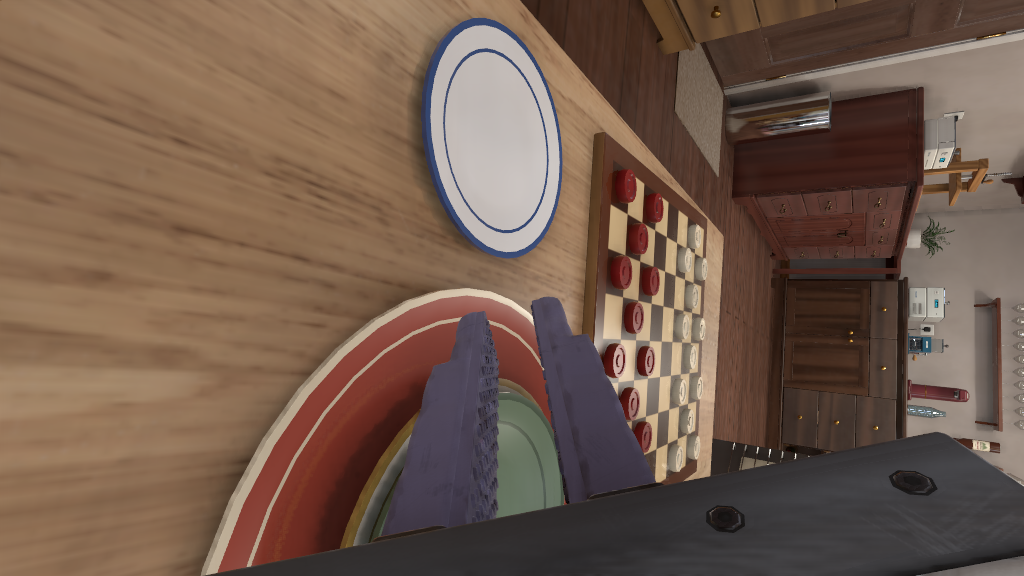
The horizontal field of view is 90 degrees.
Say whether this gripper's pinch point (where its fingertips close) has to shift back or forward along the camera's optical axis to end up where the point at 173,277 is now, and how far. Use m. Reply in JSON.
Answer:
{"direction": "back", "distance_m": 0.029}

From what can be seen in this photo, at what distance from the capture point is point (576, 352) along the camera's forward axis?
14.7cm

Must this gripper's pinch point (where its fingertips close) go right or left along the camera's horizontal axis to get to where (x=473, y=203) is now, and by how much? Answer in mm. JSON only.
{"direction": "left", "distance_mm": 24}

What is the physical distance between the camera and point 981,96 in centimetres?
253.1

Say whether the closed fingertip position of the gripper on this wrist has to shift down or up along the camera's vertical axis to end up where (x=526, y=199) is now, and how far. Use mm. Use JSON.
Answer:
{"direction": "up", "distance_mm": 78}

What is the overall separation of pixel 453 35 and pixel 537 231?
0.13m

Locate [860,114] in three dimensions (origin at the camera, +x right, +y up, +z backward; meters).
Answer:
(1.800, 0.896, -2.634)

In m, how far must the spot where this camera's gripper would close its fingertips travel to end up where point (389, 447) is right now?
0.08

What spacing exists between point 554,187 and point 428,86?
0.14 m

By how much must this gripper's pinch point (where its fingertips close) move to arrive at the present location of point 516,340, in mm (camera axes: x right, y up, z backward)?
(2, -16, -120)

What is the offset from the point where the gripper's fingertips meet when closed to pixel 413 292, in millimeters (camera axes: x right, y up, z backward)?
(-54, 16, -67)

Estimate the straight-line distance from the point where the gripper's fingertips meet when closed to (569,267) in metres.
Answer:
0.22

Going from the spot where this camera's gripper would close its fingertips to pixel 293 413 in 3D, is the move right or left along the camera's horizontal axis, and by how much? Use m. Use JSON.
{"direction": "left", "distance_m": 0.085}

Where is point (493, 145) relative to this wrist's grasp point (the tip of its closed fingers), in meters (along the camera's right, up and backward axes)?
(-0.013, 0.107, -0.111)

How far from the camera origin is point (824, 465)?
0.07 meters

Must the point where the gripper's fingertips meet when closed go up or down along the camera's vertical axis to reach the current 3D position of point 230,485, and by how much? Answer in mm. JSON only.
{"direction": "down", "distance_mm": 58}

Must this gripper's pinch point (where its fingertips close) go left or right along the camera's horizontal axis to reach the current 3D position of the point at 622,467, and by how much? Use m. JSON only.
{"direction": "right", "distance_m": 0.020}

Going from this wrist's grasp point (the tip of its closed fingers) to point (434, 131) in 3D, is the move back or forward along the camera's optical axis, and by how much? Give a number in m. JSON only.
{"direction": "forward", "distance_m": 0.059}

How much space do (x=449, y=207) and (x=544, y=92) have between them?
0.14 meters

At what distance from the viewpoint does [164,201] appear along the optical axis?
176mm
